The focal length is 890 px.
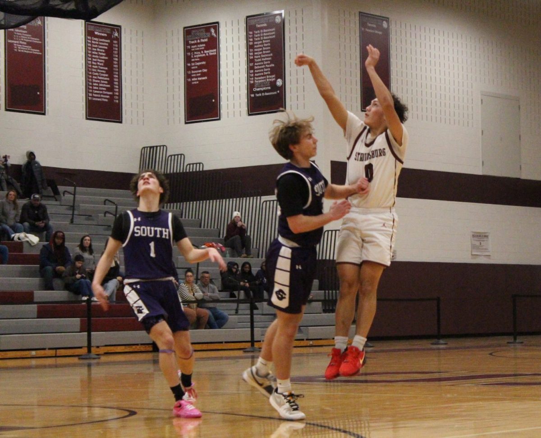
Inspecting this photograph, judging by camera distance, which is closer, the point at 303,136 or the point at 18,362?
the point at 303,136

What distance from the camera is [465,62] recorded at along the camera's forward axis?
22.2 m

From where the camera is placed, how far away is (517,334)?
23016 mm

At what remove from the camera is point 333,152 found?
771 inches

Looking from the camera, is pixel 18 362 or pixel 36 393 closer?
pixel 36 393

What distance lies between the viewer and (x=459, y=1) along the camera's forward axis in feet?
73.2

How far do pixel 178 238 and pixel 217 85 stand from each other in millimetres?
14821

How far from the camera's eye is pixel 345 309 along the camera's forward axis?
6.70m

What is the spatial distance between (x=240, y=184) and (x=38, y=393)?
12573mm

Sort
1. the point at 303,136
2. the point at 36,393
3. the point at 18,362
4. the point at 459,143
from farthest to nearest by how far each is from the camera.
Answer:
the point at 459,143 → the point at 18,362 → the point at 36,393 → the point at 303,136

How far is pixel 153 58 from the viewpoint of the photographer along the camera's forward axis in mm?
22141

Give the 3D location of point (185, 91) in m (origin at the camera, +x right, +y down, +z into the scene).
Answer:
(-2.04, -3.07, 21.52)

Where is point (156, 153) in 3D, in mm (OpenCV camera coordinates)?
(-2765, -1588, 21703)

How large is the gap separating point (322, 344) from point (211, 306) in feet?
7.56

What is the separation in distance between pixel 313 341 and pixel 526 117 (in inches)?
387

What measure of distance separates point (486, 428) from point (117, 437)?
2108 mm

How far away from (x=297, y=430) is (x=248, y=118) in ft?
51.3

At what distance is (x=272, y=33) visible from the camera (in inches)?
796

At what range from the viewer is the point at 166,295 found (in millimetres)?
6371

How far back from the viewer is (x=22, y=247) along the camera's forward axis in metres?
17.0

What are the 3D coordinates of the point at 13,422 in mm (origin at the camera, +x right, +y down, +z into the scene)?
(-1716, 1362, 5973)

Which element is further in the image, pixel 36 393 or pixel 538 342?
pixel 538 342

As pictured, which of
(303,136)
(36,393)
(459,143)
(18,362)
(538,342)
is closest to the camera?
(303,136)
